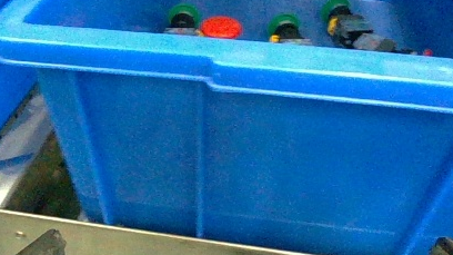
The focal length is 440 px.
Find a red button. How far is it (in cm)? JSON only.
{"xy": [210, 23], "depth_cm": 52.3}
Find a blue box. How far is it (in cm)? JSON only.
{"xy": [326, 149], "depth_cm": 22.9}
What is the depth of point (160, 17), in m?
0.506
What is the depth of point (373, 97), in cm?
18.8
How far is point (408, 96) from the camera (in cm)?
18.5
